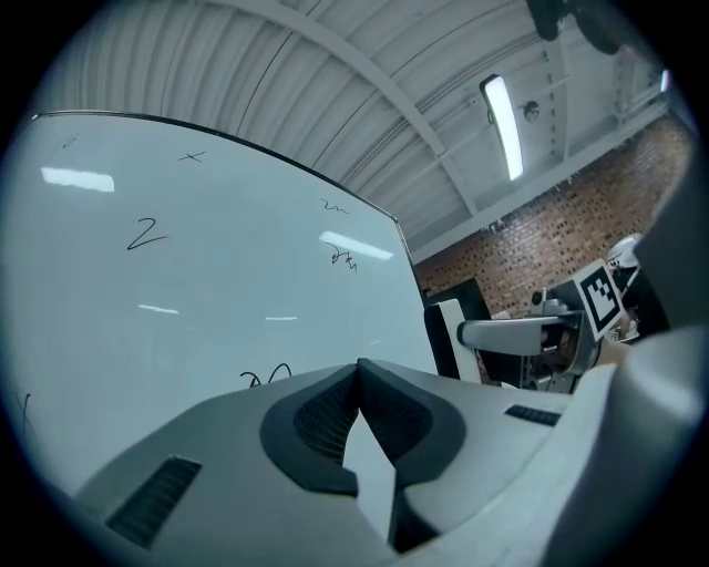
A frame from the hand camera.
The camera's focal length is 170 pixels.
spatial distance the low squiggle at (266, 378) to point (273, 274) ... 12.3 centimeters.
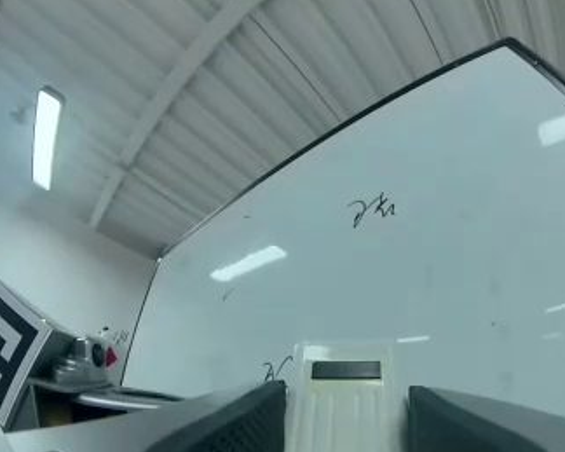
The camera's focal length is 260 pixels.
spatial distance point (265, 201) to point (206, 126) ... 159.7 centimeters.
